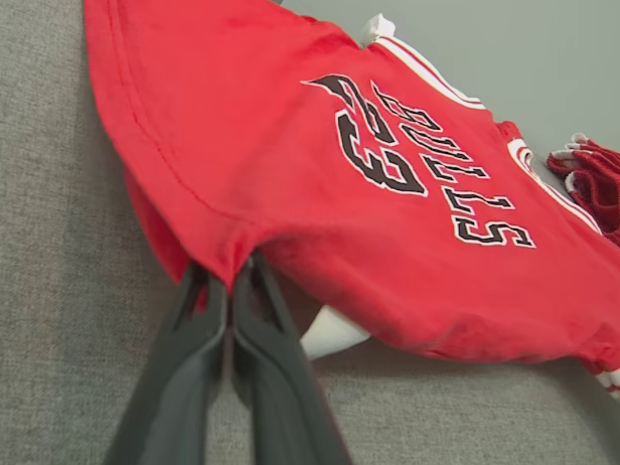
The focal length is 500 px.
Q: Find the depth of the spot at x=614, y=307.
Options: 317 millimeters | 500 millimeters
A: 317 millimeters
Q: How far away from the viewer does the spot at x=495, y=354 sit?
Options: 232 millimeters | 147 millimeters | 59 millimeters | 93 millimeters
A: 232 millimeters
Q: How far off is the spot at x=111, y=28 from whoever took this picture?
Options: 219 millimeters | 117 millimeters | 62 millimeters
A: 219 millimeters
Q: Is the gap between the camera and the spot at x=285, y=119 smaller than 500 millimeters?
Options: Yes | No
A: Yes
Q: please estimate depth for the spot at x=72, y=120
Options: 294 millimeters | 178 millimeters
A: 178 millimeters
